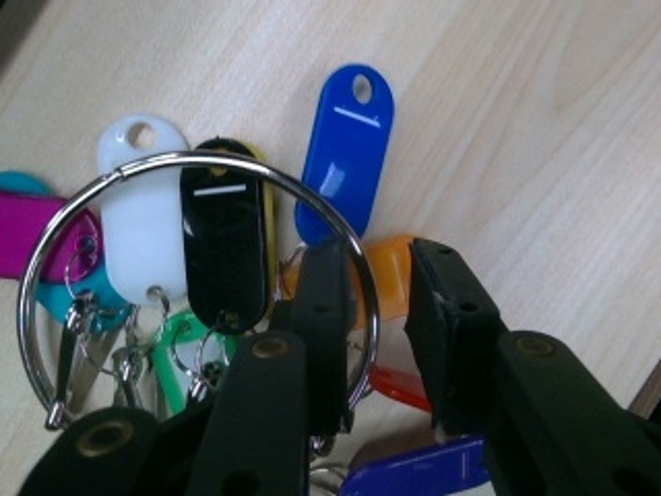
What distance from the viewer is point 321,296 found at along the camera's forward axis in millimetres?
79

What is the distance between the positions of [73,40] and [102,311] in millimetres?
68

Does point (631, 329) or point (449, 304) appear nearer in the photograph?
point (449, 304)

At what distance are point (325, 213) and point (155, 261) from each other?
47mm

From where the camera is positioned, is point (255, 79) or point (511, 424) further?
point (255, 79)

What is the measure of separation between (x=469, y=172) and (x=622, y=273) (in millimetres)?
56

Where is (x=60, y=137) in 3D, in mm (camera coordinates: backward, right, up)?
(-113, -68, 28)

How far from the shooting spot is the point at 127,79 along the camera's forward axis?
0.113 metres

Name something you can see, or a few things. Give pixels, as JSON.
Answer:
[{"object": "metal ring", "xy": [368, 298]}]

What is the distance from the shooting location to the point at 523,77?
12.2cm

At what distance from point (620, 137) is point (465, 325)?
9.3cm

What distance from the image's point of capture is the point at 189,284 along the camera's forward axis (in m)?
0.112

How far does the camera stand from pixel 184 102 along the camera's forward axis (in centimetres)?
11.5

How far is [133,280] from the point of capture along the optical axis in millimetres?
111

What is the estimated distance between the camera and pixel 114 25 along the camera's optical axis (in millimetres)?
112

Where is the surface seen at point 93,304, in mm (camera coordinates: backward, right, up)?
(-111, -59, -14)

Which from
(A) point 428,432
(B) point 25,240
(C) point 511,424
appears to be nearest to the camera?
(C) point 511,424

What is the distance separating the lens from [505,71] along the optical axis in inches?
4.80
